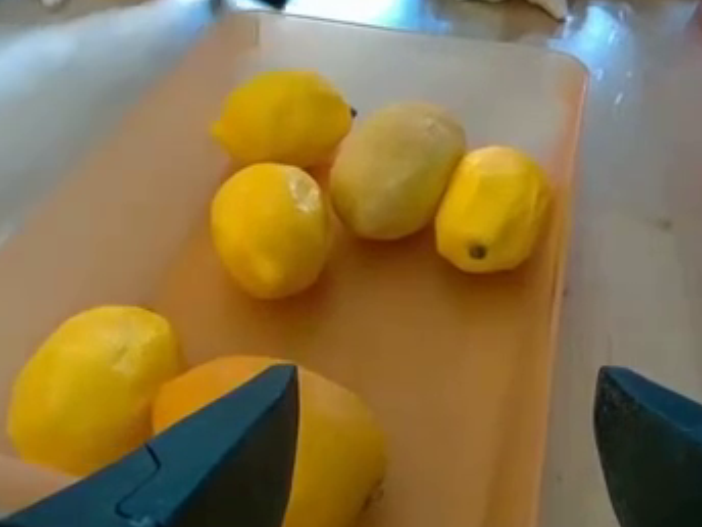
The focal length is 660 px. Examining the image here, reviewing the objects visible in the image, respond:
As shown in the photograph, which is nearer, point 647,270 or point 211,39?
point 647,270

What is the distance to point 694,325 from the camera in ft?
0.903

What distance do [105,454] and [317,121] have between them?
0.186 m

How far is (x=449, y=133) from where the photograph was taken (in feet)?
0.979

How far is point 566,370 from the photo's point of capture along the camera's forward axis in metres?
0.262

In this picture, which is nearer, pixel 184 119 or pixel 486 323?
pixel 486 323

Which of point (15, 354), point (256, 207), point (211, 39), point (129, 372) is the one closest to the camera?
point (129, 372)

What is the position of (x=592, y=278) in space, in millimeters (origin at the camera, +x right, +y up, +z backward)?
(111, -7, -297)

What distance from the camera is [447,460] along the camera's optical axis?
0.235 m

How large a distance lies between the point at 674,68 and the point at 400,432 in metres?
0.324

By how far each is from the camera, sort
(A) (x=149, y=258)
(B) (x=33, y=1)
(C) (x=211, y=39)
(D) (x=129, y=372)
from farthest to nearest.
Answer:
(B) (x=33, y=1) > (C) (x=211, y=39) > (A) (x=149, y=258) > (D) (x=129, y=372)

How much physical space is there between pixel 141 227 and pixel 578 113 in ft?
0.668

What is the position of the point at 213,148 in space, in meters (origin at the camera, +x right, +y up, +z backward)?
(-0.071, 0.059, -0.348)

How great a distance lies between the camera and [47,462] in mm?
202

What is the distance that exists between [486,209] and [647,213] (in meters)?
0.109

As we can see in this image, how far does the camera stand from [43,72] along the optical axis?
43.8cm

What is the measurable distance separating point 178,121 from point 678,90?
30.0 cm

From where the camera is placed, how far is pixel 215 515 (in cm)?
7.0

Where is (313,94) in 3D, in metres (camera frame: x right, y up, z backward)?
(-0.018, 0.082, -0.327)

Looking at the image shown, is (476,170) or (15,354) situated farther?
(476,170)

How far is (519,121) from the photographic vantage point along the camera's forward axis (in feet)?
1.150

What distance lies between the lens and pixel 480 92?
1.130 ft

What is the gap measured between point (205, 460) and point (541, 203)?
23.2 cm
